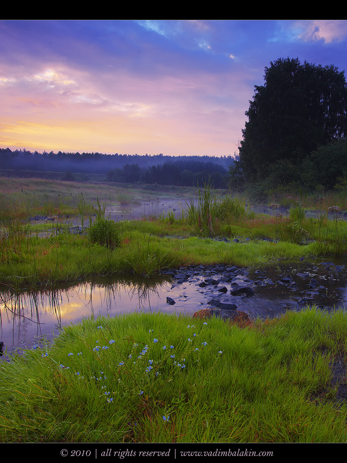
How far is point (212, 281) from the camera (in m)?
5.059
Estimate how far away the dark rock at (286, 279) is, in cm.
504.3
